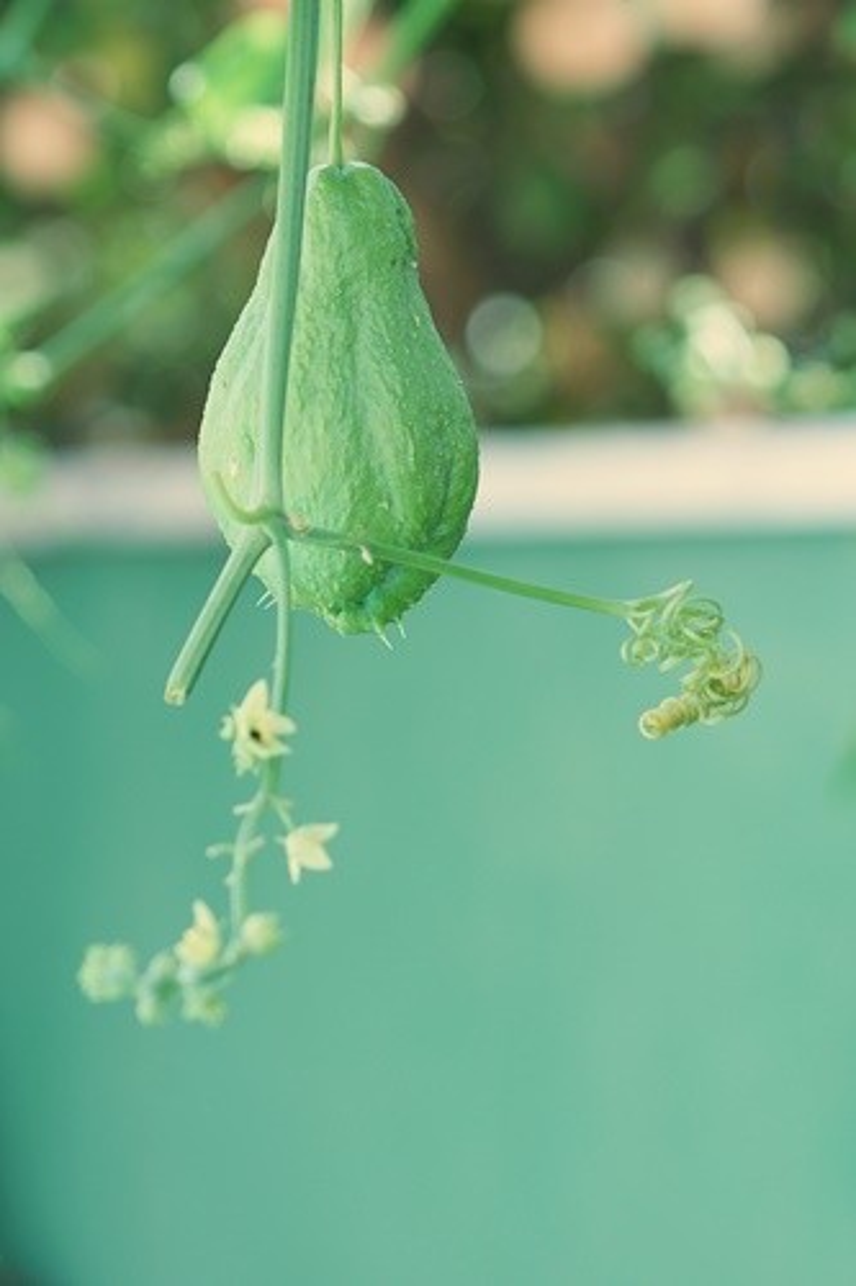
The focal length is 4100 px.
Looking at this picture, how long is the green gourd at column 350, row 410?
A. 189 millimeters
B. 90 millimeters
B.
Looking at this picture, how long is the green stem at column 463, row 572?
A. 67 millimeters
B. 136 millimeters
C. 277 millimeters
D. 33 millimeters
A.
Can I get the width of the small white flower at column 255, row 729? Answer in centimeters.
1.4 centimeters.
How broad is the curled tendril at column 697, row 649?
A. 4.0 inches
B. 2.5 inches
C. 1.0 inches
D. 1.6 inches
C.
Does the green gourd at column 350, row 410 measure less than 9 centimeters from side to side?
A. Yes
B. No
A.
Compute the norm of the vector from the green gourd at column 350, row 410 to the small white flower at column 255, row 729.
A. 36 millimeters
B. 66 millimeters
B.
